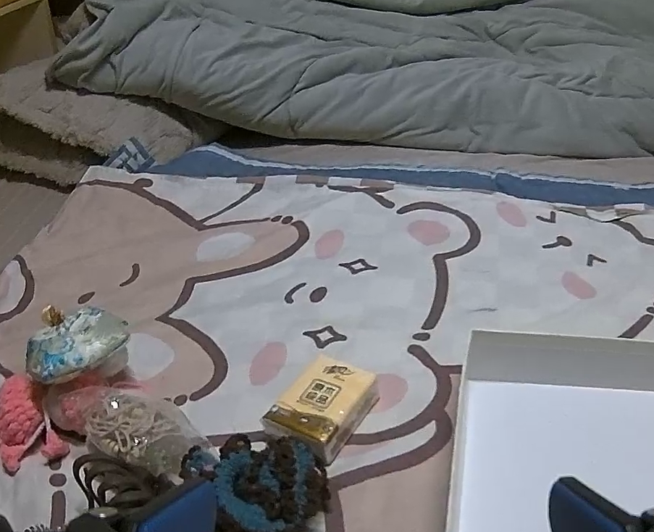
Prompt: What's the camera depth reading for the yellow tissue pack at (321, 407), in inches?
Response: 14 in

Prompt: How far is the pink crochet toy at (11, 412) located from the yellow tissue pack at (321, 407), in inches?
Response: 10 in

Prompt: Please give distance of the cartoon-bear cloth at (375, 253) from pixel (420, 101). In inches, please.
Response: 13 in

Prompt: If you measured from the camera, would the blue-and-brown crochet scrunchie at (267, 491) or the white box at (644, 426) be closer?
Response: the blue-and-brown crochet scrunchie

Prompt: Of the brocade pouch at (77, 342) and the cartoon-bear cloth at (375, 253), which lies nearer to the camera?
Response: the brocade pouch

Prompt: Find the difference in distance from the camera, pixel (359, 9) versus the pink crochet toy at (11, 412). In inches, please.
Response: 23 in

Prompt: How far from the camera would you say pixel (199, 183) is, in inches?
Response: 27 in

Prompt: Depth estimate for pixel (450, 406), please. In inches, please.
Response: 15 in

